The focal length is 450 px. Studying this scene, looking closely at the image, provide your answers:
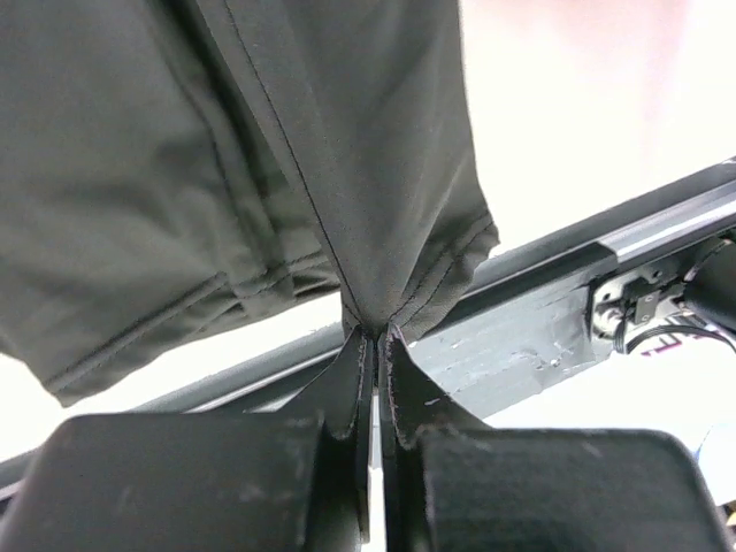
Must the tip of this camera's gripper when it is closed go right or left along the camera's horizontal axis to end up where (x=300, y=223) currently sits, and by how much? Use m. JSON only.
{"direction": "left", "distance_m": 0.034}

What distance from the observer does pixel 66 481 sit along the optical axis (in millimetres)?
31

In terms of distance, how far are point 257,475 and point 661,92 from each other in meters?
0.284

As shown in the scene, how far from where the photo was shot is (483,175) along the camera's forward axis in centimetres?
23.1

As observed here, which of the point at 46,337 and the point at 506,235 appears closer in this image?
the point at 46,337

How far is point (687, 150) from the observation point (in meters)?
0.267

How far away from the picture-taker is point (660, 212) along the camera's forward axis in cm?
30.4

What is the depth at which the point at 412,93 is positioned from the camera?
7.35 inches

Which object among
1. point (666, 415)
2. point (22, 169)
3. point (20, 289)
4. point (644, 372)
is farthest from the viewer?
point (666, 415)

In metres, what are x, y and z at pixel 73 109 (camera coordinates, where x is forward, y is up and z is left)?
(0.153, 0.058, 0.104)

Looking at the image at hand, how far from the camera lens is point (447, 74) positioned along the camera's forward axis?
0.190 m

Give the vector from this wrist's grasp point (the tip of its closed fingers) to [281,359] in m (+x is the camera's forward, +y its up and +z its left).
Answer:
(0.111, -0.029, 0.055)

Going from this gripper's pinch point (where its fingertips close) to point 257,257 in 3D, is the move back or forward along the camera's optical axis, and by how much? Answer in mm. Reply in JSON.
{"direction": "forward", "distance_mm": 52}

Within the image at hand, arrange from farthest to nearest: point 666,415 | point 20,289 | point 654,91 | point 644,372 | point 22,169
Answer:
point 666,415 > point 644,372 > point 654,91 > point 20,289 > point 22,169

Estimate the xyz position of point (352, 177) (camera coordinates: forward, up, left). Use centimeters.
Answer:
(18.3, 4.0, 0.9)

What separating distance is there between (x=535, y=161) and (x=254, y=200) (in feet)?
0.481

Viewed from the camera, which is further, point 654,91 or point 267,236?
point 654,91

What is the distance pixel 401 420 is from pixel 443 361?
0.236m

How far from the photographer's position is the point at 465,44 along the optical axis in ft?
0.616

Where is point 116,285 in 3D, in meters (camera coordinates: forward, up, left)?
(0.195, -0.004, 0.113)

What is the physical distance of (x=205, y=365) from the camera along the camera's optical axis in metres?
0.242

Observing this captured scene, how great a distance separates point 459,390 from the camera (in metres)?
0.326

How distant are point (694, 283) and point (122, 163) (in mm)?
355

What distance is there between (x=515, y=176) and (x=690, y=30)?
108 mm

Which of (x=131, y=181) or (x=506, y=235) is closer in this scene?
(x=131, y=181)

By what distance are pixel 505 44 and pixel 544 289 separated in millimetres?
160

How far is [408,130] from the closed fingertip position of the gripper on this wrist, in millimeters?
94
